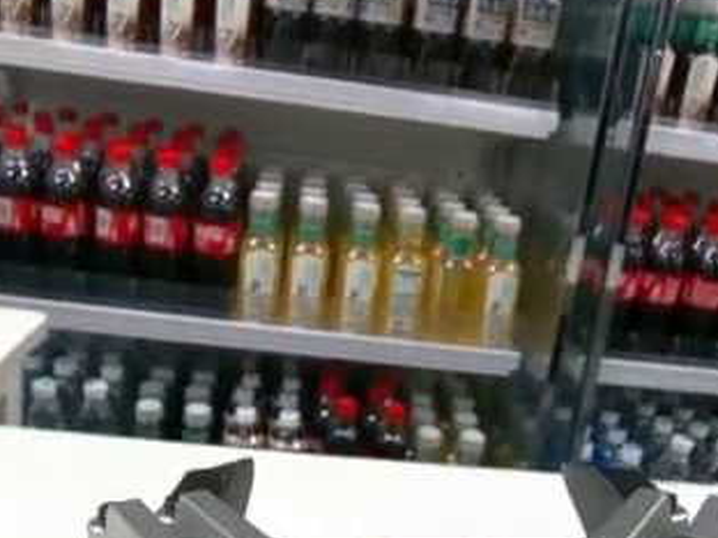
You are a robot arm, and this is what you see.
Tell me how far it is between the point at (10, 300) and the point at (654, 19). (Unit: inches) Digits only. 36.6
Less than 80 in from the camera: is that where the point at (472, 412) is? Yes.
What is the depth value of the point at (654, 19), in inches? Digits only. 37.7
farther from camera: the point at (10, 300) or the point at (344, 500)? point at (10, 300)
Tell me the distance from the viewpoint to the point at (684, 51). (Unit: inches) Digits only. 44.0
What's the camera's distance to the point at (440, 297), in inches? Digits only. 44.7
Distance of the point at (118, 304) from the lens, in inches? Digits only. 42.7
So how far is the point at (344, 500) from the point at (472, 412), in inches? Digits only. 30.6
